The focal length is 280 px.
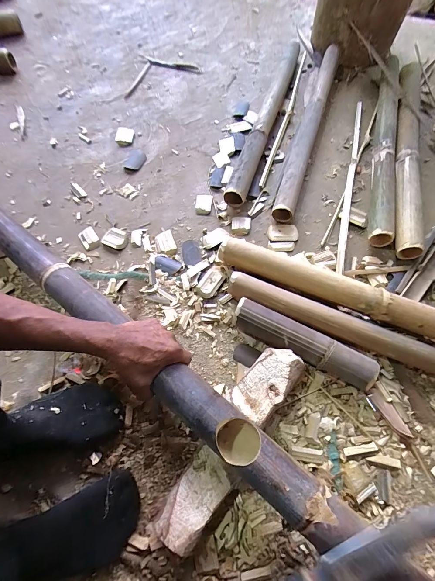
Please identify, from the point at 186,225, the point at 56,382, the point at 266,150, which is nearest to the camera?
the point at 56,382

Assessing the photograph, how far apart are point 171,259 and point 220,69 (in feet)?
2.223

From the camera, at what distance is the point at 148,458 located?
0.459 meters

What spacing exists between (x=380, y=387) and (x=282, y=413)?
0.185 m

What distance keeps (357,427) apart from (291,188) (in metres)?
0.505

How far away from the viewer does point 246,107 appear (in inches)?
32.64

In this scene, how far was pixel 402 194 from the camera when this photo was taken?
0.615 metres

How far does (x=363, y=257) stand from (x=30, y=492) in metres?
0.770

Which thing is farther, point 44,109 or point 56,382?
point 44,109

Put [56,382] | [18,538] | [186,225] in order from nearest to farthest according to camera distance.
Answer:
[18,538] < [56,382] < [186,225]

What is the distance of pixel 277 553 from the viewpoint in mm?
394

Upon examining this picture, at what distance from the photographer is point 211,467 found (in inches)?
16.00

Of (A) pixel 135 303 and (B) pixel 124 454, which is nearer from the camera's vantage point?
(B) pixel 124 454

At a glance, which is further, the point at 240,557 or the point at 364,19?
the point at 364,19

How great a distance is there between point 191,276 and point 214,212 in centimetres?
18.3

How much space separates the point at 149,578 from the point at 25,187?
86.4 cm

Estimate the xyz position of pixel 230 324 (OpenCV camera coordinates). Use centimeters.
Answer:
(2.7, 7.0, 55.2)

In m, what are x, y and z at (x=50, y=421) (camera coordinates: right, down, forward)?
(-0.271, 0.215, 0.445)

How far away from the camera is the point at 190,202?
69.6 cm

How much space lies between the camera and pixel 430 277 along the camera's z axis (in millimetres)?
558

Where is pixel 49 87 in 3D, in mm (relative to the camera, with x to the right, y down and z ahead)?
(-503, -605, 891)

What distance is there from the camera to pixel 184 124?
2.692 ft

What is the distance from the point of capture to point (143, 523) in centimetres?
42.0
